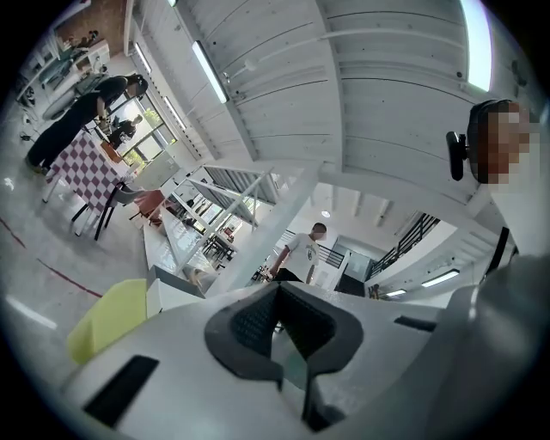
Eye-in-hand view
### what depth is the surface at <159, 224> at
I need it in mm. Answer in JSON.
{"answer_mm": 2693}

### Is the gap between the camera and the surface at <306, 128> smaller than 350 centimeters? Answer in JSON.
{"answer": true}

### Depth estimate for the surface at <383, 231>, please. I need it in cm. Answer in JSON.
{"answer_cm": 666}

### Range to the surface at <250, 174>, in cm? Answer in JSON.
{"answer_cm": 169}

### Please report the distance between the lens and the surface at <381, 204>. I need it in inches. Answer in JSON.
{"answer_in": 206}

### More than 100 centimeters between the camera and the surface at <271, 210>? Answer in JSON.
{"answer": true}

